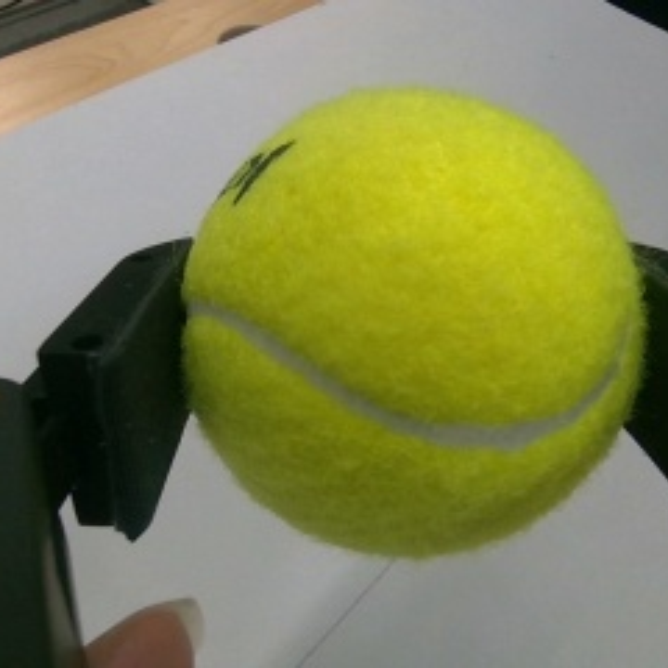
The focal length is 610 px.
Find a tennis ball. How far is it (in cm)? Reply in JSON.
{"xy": [413, 329], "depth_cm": 7.3}
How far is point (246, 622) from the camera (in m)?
0.20
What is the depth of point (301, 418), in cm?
7.9
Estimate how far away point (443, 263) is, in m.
0.07
